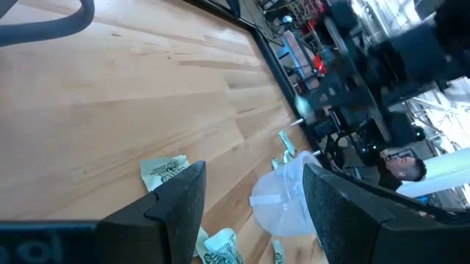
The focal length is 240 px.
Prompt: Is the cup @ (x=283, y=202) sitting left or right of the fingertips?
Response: right

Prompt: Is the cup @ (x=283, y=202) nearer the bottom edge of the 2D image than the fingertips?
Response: yes

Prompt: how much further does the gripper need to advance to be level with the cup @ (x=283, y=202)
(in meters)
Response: 0.143

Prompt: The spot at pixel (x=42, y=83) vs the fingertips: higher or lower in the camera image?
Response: higher

